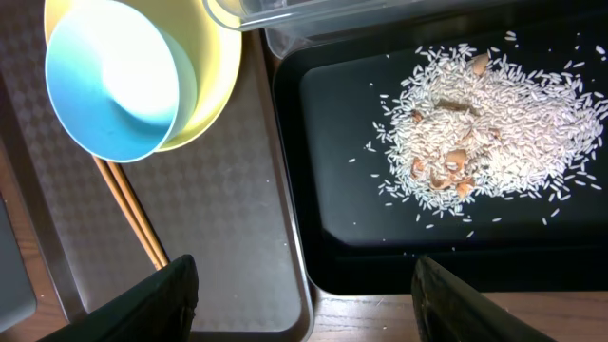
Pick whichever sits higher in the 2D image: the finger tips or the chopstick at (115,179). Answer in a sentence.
In the 2D image, the chopstick at (115,179) appears higher than the finger tips.
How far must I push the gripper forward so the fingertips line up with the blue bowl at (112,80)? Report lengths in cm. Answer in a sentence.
The remaining forward travel before the fingers are even with the blue bowl at (112,80) is 21.6 cm.
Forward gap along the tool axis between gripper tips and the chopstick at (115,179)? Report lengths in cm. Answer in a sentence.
The chopstick at (115,179) lies ahead of the gripper tips, along the gripper axis, by 20.9 cm.
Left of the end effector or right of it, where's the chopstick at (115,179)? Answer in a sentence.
The lateral correction needed for the chopstick at (115,179) is to the left.
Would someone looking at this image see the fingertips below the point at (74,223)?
Yes.
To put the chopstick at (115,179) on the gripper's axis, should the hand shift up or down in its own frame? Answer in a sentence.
To aim directly at the chopstick at (115,179), the end effector must shift, in its own frame, down.
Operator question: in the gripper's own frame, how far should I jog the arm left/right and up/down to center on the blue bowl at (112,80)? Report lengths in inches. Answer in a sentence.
In the gripper's frame, pointing the fingers straight at the blue bowl at (112,80) calls for a shift of 6.9 in to the left and 1.2 in up.
